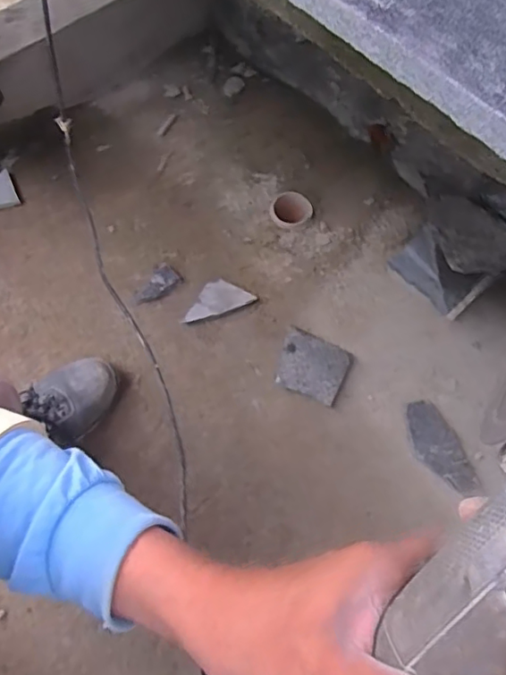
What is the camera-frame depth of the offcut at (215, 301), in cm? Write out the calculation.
Opposite edges: (182, 321), (257, 296)
True size parallel to the image plane ≈ 14.3 cm
Size in the image = √((257 − 182)² + (321 − 296)²) = 79 px
Focal length ≈ 550 px
Depth = focal length × true size / size in the image = 550 × 14.3 / 79 = 99.6 cm
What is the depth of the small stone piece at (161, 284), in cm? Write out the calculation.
Opposite edges: (136, 303), (175, 269)
True size parallel to the image plane ≈ 9.5 cm
Size in the image = √((175 − 136)² + (303 − 269)²) = 52 px
Depth = focal length × true size / size in the image = 550 × 9.5 / 52 = 100.5 cm
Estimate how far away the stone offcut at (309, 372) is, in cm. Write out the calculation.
Opposite edges: (281, 353), (345, 381)
True size parallel to the image plane ≈ 11.9 cm
Size in the image = √((345 − 281)² + (381 − 353)²) = 70 px
Depth = focal length × true size / size in the image = 550 × 11.9 / 70 = 93.5 cm
